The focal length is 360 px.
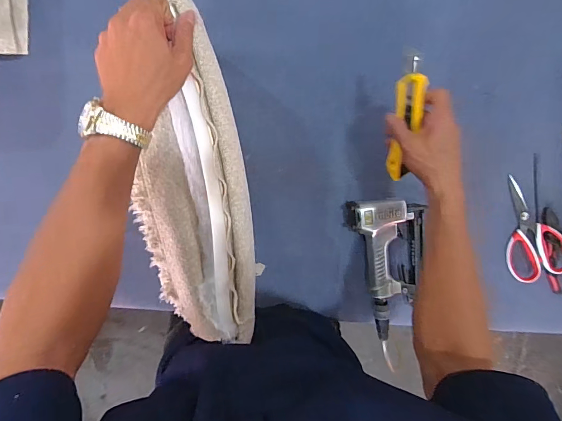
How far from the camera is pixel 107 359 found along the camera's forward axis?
4.922 ft

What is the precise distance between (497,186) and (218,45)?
53.3 cm

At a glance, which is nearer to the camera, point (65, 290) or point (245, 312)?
point (65, 290)

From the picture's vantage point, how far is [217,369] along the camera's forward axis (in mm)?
346

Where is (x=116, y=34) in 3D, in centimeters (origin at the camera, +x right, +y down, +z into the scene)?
(-15.1, -16.2, 33.1)

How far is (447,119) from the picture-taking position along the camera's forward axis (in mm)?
446

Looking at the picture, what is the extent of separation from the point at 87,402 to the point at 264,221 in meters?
1.31

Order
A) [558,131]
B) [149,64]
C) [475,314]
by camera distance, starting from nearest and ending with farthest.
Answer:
[149,64], [475,314], [558,131]

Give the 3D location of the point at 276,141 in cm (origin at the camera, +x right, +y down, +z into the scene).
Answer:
(-0.7, -11.8, 61.6)

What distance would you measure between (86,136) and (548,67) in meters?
0.69

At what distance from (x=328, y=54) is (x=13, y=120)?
516 millimetres

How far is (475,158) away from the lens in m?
0.65

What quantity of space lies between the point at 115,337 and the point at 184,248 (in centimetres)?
133.6

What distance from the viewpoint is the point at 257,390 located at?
31.7 centimetres

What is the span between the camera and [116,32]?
1.086ft

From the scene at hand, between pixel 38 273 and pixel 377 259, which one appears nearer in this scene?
pixel 38 273

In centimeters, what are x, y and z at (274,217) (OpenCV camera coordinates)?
(-1.1, 1.3, 65.4)

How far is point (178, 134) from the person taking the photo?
1.329 ft

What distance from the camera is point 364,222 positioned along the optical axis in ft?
1.94

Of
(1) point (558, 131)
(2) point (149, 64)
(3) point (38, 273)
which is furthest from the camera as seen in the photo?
(1) point (558, 131)

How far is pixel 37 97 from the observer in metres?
0.58

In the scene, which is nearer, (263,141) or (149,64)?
(149,64)

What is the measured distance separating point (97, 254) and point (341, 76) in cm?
44.6
